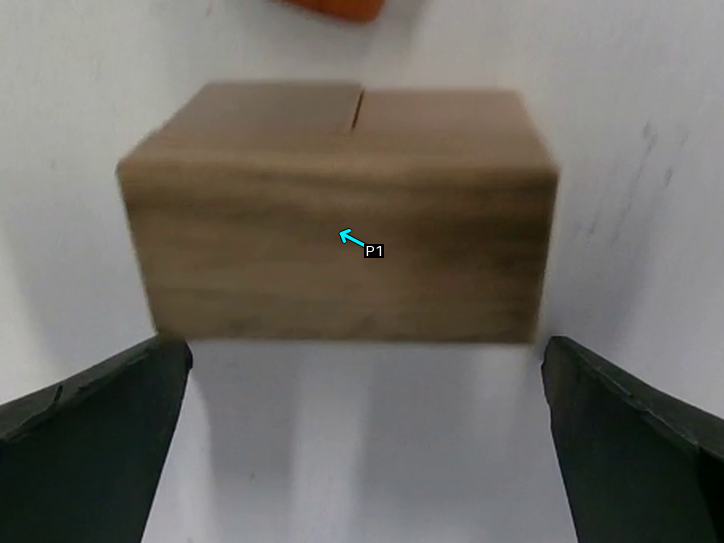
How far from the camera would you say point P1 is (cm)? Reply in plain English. The distance from the camera to point P1 is 8.6 cm.
